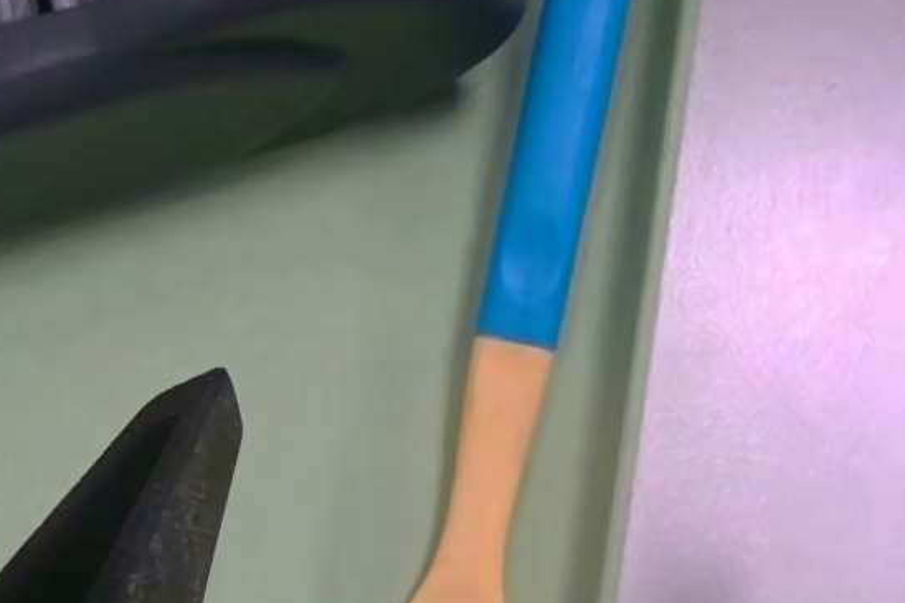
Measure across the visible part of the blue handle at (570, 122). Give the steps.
Physical size ≈ 1.5 cm
Endpoints: (521, 113), (602, 129)
Apparent size = √((602 − 521)² + (129 − 113)²) = 83 px
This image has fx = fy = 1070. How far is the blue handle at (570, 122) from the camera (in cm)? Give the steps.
Depth = focal length × physical size ÷ apparent size = 1070 × 1.5 ÷ 83 = 19.3 cm
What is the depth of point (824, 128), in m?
0.203
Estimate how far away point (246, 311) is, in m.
0.191
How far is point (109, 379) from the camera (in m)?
0.189
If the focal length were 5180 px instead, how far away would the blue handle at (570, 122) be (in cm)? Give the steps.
Depth = focal length × physical size ÷ apparent size = 5180 × 1.5 ÷ 83 = 93.6 cm
